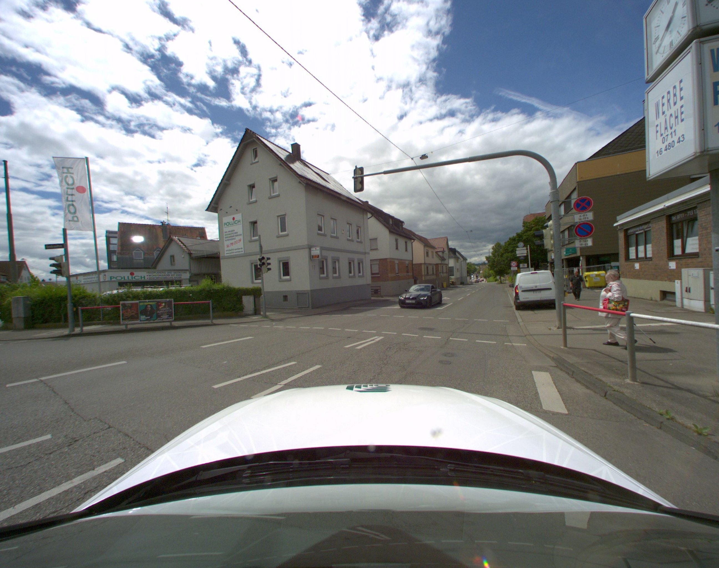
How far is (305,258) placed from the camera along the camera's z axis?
18061 mm

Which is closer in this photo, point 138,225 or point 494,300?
point 494,300

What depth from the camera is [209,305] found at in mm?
13676

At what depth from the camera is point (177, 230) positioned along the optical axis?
47.9 meters

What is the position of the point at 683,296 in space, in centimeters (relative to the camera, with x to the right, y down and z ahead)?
(1145, 51, 965)

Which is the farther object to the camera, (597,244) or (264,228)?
(597,244)

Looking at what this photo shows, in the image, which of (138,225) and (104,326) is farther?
(138,225)

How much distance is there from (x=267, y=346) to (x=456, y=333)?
5184 millimetres

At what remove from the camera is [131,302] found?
11.3 metres

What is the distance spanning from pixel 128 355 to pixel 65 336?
7129 mm

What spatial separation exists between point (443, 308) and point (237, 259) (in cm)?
1591

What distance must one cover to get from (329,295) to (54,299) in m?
14.0

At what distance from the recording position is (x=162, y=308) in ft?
38.0

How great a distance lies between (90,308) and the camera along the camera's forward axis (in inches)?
434

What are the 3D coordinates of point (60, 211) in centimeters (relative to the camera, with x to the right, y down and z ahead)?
(-2044, -470, 1812)

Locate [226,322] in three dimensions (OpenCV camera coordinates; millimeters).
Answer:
(-6526, 1857, 12692)

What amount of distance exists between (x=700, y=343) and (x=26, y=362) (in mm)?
14764

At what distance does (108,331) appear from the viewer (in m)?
10.7

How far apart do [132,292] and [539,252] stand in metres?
47.6

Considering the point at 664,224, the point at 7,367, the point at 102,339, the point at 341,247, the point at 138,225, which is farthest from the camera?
the point at 138,225

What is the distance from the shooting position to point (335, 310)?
1709 cm

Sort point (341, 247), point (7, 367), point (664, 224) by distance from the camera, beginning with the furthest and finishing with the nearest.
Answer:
point (341, 247) > point (664, 224) > point (7, 367)

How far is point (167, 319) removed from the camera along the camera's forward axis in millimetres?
11624
